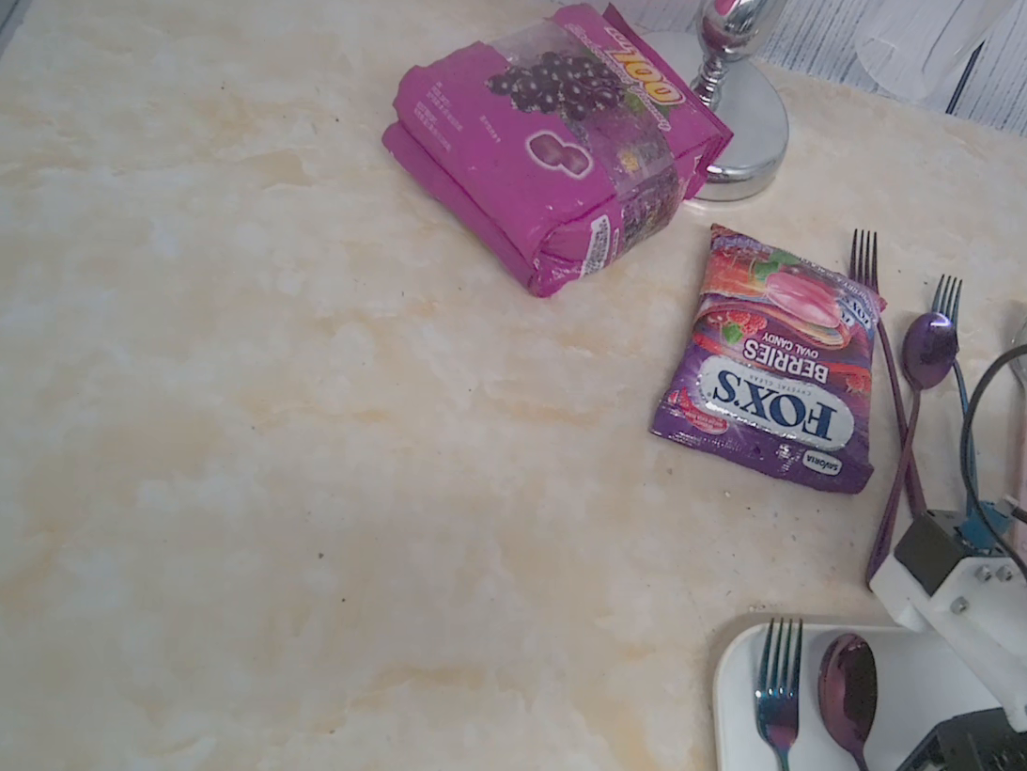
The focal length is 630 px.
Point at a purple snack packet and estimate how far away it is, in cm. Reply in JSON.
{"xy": [550, 130], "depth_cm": 34.2}
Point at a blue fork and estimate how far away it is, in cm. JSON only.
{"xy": [782, 654], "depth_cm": 31.7}
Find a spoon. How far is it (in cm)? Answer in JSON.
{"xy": [850, 674], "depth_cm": 31.1}
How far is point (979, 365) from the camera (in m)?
0.454
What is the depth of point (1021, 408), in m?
0.450
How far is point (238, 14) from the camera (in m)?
0.399
